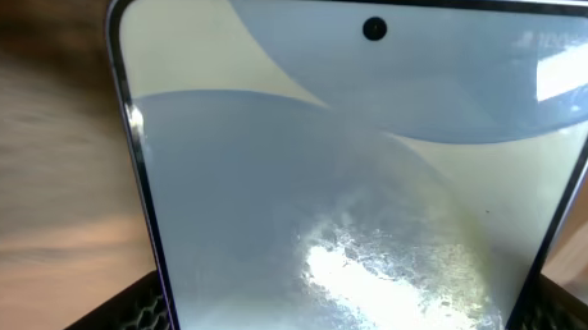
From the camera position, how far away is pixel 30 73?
84 mm

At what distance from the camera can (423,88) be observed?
0.066 meters

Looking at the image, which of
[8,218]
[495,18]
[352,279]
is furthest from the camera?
[8,218]

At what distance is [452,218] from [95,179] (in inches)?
3.37

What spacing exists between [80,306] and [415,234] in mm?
119

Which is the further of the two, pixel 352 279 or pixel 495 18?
pixel 352 279

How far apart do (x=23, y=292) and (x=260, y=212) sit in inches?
3.63

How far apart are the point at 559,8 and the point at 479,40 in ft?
0.042

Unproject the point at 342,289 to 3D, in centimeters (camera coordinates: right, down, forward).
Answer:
(1.0, 2.6, 8.6)

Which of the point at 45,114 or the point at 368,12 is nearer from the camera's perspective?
the point at 368,12

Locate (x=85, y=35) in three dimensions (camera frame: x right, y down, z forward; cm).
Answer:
(-4.0, -2.5, 8.2)

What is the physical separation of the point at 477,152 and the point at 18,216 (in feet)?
0.351

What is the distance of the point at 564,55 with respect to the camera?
0.062 meters

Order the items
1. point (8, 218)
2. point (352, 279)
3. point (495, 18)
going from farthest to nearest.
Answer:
point (8, 218), point (352, 279), point (495, 18)

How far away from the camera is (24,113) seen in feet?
0.292

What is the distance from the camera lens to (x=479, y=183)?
0.239 feet

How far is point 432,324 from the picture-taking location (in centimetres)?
9.0

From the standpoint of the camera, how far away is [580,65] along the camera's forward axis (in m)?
0.062

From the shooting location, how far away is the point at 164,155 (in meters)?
0.073

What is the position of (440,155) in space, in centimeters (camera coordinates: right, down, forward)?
(2.6, -0.2, 7.1)

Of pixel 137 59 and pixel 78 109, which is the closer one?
pixel 137 59

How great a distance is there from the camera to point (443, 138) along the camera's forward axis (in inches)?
2.73
